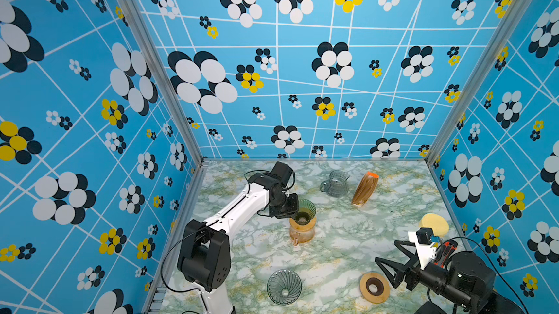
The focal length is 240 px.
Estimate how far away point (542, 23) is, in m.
0.688
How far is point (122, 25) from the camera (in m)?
0.739
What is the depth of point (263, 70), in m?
0.918
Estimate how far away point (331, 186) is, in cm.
104.9
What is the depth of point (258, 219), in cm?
101.6
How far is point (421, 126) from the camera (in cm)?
112.0
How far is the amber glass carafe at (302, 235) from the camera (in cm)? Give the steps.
Endpoints: (289, 235), (314, 235)
Real size ≈ 9.8 cm
Size in the image = 314 - 289 = 25 px
Distance = focal length * real size / size in the image = 240 * 9.8 / 25 = 94.1 cm
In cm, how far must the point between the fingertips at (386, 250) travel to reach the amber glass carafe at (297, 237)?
39.2
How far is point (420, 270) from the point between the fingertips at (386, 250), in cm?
10.3
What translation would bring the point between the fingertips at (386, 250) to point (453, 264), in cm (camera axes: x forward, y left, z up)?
-17.2, -7.2, 2.1
